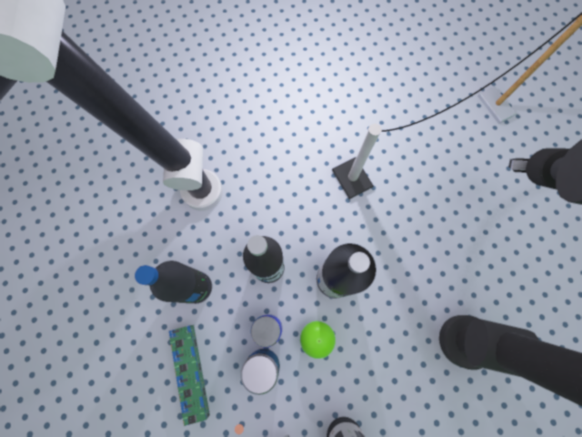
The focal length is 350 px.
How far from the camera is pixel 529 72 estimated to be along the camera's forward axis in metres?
0.801

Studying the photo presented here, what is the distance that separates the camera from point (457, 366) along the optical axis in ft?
2.553

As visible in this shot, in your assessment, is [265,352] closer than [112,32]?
Yes

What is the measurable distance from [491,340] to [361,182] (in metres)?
0.438

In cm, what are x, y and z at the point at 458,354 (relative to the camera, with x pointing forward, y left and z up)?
(75.2, -36.3, -29.4)

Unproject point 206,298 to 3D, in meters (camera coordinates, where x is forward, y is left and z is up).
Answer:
(0.809, 0.196, -0.185)

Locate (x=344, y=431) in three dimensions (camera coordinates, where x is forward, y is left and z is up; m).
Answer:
(0.663, -0.102, -0.407)

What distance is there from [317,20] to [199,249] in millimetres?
741

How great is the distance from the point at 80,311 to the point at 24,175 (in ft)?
1.287

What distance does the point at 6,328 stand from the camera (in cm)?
79.9

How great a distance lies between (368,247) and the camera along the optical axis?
2.778 feet

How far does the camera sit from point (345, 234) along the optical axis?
85.5 cm

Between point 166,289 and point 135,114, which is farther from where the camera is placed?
point 166,289

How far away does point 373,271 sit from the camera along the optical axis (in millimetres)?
584

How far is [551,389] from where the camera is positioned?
0.484m

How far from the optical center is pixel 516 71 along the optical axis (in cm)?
97.4

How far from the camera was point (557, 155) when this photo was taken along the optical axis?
56.1 centimetres

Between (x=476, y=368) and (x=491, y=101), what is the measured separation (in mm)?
676

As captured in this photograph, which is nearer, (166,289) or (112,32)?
(166,289)

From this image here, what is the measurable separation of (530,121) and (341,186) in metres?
0.548

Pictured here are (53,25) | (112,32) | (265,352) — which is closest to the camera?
(53,25)

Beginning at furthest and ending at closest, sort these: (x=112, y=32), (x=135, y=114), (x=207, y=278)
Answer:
(x=112, y=32) → (x=207, y=278) → (x=135, y=114)

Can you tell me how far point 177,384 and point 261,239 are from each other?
16.45 inches
